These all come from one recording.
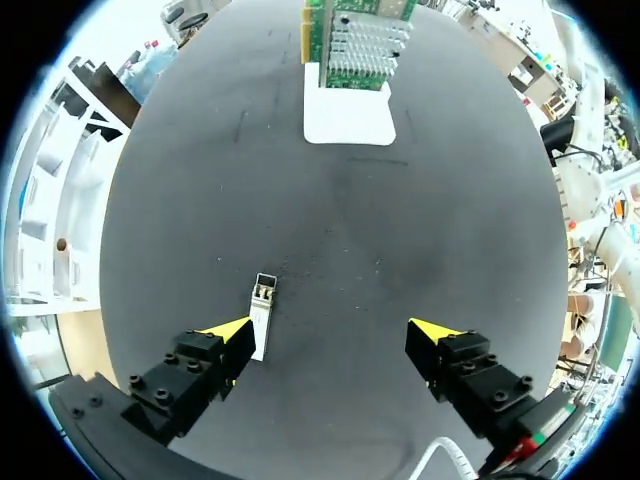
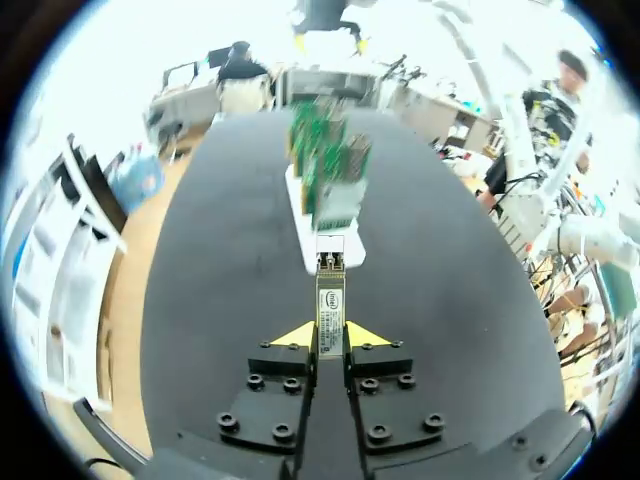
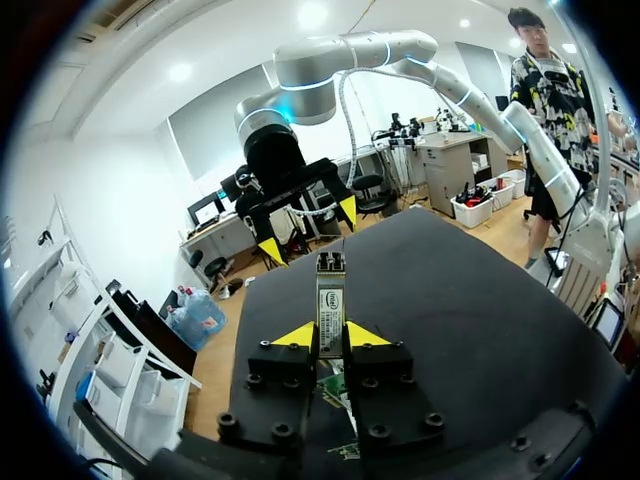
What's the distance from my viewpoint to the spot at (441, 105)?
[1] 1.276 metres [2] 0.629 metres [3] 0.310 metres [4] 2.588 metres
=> 4
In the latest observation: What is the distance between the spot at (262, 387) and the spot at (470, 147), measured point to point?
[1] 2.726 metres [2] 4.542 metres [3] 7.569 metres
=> 1
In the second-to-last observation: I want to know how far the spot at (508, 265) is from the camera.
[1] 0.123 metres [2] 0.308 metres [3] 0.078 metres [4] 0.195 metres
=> 2
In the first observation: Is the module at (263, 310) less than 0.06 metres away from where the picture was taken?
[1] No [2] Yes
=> 1
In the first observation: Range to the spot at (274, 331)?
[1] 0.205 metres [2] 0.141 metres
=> 2
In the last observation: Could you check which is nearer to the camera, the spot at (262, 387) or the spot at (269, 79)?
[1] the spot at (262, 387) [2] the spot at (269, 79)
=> 1
